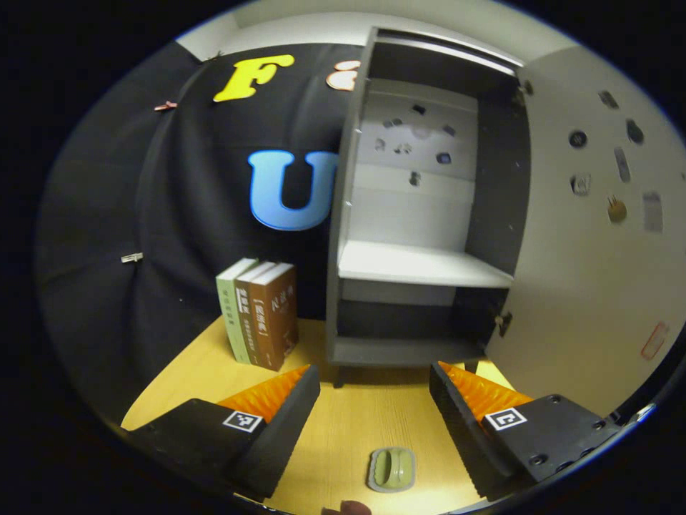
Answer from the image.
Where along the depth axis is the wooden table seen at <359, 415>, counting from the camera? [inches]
Around 14.3 in.
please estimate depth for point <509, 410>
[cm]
Around 5.8 cm.
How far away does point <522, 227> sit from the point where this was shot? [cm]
Around 35.4 cm.
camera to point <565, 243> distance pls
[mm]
Around 217 mm.
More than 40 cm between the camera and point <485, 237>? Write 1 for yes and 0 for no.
1
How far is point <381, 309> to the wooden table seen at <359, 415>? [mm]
Around 319 mm.
